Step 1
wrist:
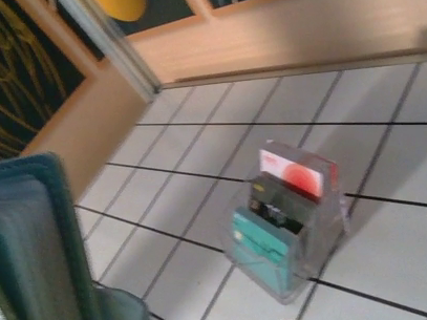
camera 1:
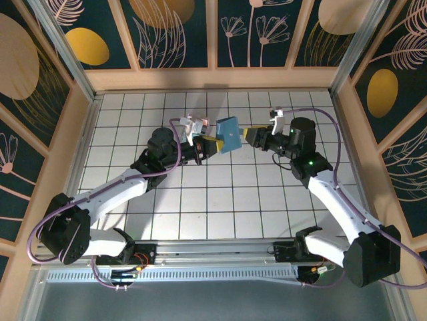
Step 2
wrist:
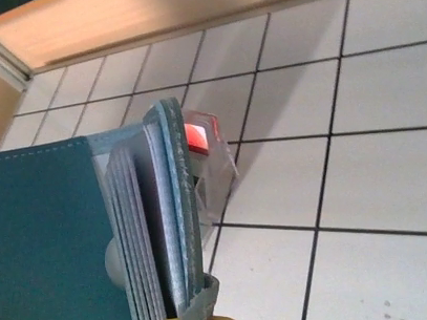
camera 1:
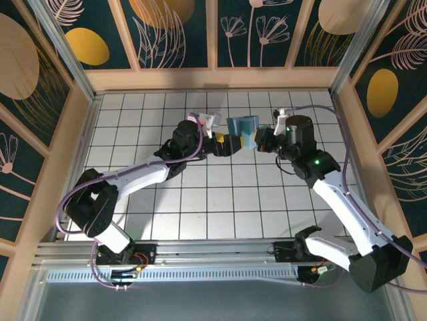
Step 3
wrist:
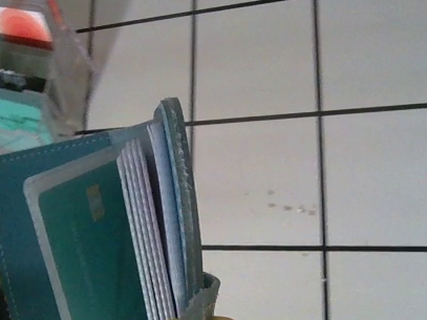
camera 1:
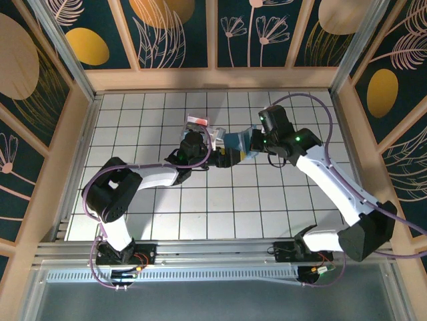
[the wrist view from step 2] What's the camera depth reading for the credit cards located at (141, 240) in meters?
0.127 meters.
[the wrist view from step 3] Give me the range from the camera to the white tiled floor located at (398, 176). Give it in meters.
I'd say 0.295 meters.
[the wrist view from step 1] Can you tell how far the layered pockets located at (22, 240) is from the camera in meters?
0.092 meters.
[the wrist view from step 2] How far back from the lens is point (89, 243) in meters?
The camera is 0.149 meters from point (89, 243).
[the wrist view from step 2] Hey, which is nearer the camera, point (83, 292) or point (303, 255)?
Point (83, 292) is nearer.
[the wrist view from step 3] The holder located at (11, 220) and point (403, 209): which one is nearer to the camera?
The nearer one is the holder located at (11, 220).
